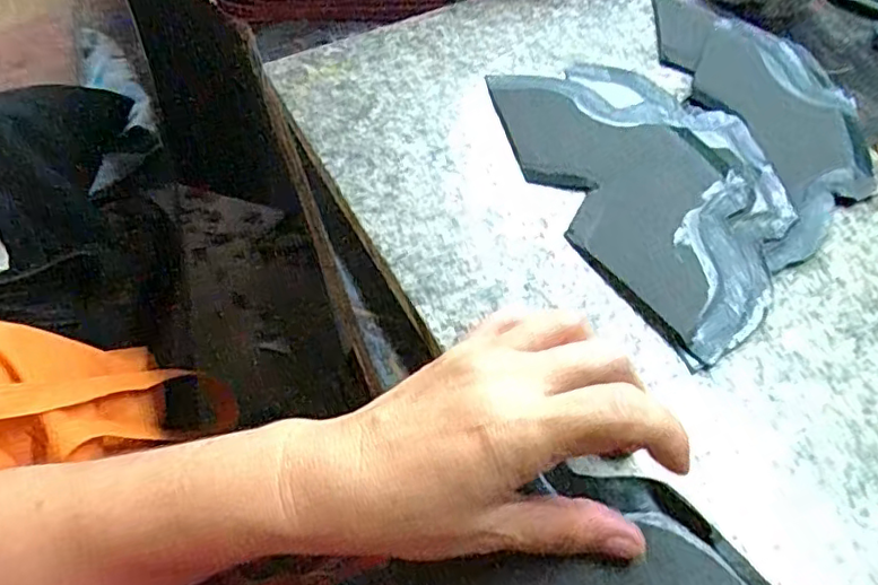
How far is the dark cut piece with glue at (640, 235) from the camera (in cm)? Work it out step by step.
Opposite edges: (490, 76), (749, 336)
Real size ≈ 19.5 cm
Apparent size = √((749 - 490)² + (336 - 76)²) = 367 px
Focal length ≈ 650 px
Distance from the camera = focal length × real size / apparent size = 650 × 19.5 / 367 = 34.5 cm
